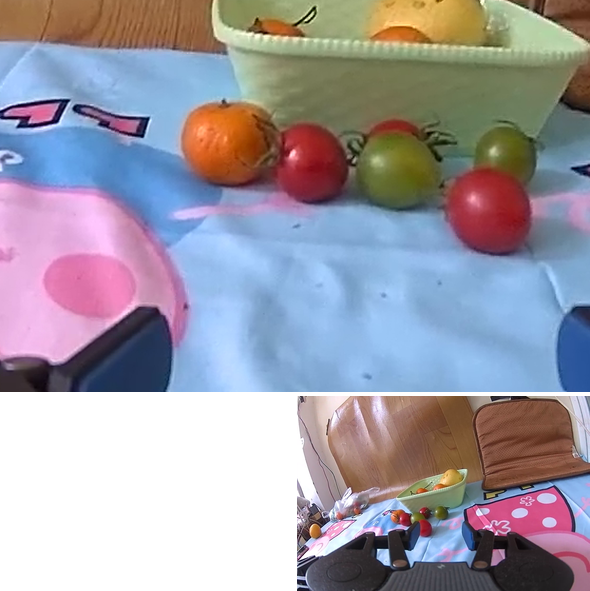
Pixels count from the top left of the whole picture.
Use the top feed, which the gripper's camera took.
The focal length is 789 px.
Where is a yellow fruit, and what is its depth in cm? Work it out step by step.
Position in the image: (424, 11)
Endpoints: (376, 3), (483, 13)
Span in the image = sqrt((483 - 376)^2 + (13 - 3)^2) = 107 px
Actual span ≈ 6.0 cm
Depth = focal length * actual span / span in the image = 789 * 6.0 / 107 = 44.2 cm
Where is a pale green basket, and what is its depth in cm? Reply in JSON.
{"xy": [408, 72], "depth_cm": 32.3}
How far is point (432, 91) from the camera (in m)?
0.330
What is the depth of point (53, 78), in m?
0.398
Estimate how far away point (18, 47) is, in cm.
44.6
